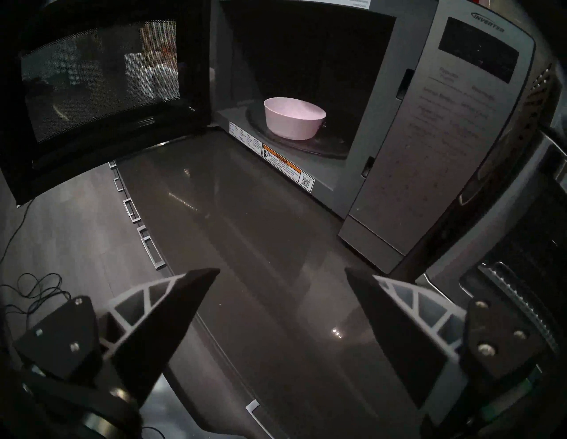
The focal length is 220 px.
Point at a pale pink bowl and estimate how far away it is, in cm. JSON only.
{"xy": [293, 118], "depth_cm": 35.5}
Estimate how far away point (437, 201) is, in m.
0.19
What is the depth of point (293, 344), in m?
0.21
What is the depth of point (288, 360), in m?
0.20
